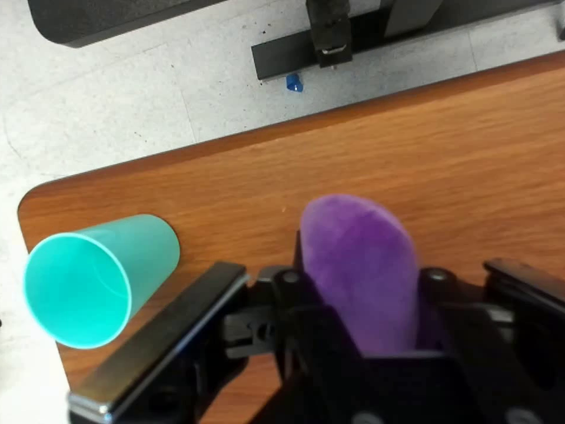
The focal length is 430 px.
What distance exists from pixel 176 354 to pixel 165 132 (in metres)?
1.01

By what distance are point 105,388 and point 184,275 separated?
16.2cm

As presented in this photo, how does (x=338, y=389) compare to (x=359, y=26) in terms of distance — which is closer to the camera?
(x=338, y=389)

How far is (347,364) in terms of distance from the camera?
0.08m

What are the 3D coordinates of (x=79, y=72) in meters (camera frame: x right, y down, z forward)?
(-0.509, -0.350, 1.066)

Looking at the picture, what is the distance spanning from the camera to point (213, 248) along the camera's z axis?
0.23 metres

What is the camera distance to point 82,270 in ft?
0.68

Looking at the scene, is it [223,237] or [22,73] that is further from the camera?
[22,73]

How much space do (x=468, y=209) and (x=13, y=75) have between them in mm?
1247

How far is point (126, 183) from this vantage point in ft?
0.77

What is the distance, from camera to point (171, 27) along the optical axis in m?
0.99

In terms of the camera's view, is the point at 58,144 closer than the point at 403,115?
No

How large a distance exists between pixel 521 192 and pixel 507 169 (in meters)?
0.01

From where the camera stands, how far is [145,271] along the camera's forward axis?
192 mm

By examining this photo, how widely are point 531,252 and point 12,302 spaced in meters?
1.40

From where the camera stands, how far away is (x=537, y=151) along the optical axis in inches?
7.89

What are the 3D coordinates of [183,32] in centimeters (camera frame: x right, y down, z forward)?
(-22.8, -41.4, 99.1)

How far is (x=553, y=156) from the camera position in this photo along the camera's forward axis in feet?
0.66

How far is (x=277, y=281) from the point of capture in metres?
0.12

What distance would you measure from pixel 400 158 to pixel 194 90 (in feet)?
2.88

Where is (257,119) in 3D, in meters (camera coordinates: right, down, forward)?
(-0.058, -0.212, 0.991)

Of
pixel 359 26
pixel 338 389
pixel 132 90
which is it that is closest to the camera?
pixel 338 389

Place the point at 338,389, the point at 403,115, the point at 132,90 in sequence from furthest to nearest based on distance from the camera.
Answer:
the point at 132,90
the point at 403,115
the point at 338,389
